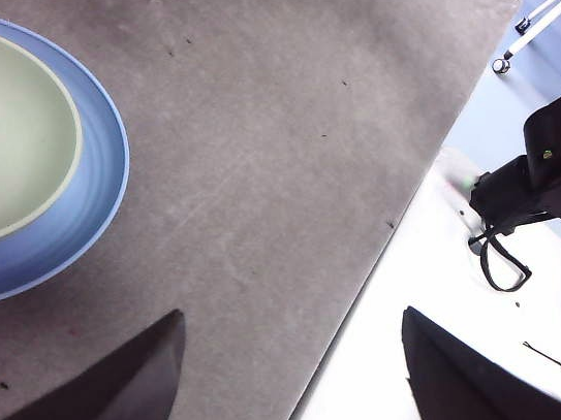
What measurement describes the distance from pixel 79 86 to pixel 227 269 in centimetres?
15.7

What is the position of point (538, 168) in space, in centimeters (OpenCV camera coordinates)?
(23.0, -3.7, 41.3)

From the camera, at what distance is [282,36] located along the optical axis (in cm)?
47.8

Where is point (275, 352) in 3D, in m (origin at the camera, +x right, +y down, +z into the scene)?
(-0.004, 0.102, 0.337)

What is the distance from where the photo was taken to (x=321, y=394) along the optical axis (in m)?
0.339

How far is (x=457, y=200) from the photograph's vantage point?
491 mm

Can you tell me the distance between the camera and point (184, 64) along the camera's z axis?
40.6 centimetres

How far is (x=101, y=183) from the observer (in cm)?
27.4

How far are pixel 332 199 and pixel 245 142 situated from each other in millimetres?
92

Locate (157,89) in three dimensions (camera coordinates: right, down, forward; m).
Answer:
(-0.099, -0.098, 0.384)

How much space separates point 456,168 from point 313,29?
21.8 cm

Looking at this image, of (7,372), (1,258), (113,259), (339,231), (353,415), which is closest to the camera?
(1,258)

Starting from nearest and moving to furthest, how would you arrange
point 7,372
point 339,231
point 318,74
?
point 7,372 → point 339,231 → point 318,74

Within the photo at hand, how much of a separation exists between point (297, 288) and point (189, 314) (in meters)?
0.087

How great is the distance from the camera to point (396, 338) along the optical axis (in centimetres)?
38.6

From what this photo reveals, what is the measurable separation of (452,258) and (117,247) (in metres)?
0.307

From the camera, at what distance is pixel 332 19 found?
0.527 m

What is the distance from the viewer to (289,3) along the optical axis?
50.5 cm

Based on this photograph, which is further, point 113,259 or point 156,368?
point 113,259

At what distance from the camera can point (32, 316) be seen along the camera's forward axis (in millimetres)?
282

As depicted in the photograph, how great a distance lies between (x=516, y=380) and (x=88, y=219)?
0.766ft

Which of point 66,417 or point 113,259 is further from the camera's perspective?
point 113,259

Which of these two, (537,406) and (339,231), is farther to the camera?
(339,231)
